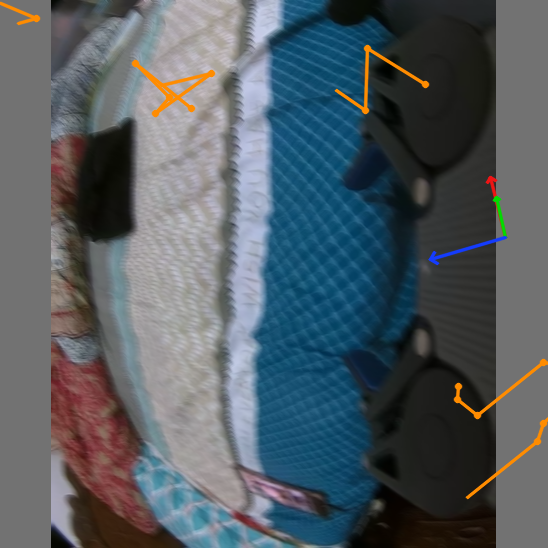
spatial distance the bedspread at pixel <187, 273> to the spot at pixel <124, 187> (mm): 217
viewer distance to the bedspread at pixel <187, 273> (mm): 285
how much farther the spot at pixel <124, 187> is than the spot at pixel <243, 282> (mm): 111
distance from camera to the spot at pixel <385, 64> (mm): 67
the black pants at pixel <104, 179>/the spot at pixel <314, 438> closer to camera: spot at pixel <314, 438>
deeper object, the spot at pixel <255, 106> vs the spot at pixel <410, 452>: spot at pixel <255, 106>
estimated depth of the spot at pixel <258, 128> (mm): 205
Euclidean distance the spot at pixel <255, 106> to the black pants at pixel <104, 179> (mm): 294
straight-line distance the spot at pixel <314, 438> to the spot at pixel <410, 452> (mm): 183
